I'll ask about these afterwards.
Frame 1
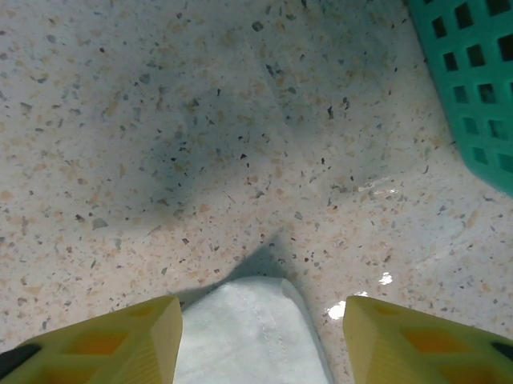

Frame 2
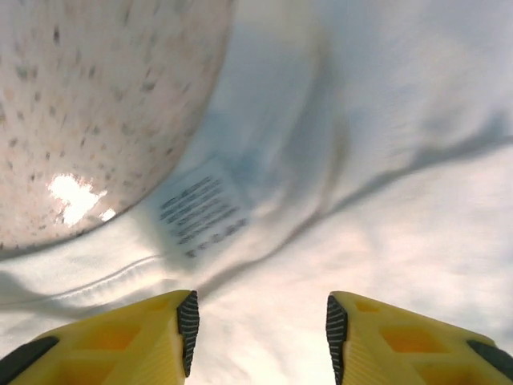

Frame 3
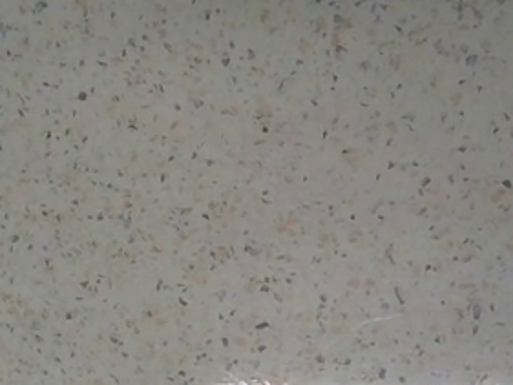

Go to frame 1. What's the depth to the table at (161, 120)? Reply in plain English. By my estimate, the table at (161, 120) is 110 millimeters from the camera.
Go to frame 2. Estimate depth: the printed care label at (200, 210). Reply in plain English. Seen from the camera, the printed care label at (200, 210) lies at a depth of 115 millimeters.
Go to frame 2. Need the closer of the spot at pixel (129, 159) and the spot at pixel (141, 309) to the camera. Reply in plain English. Of the two, the spot at pixel (129, 159) and the spot at pixel (141, 309), the one nearest the camera is the spot at pixel (141, 309).
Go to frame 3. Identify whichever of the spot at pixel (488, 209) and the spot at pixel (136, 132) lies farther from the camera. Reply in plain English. Of the pair the spot at pixel (488, 209) and the spot at pixel (136, 132), the one farther out is the spot at pixel (136, 132).
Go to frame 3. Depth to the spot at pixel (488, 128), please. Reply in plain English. The distance between the lens and the spot at pixel (488, 128) is 219 millimeters.
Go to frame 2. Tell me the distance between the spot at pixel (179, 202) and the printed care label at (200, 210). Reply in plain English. The spot at pixel (179, 202) and the printed care label at (200, 210) sit about 8 millimeters from each other.
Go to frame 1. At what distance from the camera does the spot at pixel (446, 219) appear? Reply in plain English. Along the camera's viewing axis, the spot at pixel (446, 219) is 127 millimeters out.
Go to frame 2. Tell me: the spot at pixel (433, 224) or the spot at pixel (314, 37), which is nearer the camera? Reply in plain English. In the depth comparison of the spot at pixel (433, 224) and the spot at pixel (314, 37), the closer one is the spot at pixel (314, 37).
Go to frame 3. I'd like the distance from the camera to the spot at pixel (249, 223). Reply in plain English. The range from the camera to the spot at pixel (249, 223) is 260 millimeters.
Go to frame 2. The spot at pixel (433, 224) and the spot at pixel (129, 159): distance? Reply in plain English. The actual distance between the spot at pixel (433, 224) and the spot at pixel (129, 159) is close to 122 millimeters.
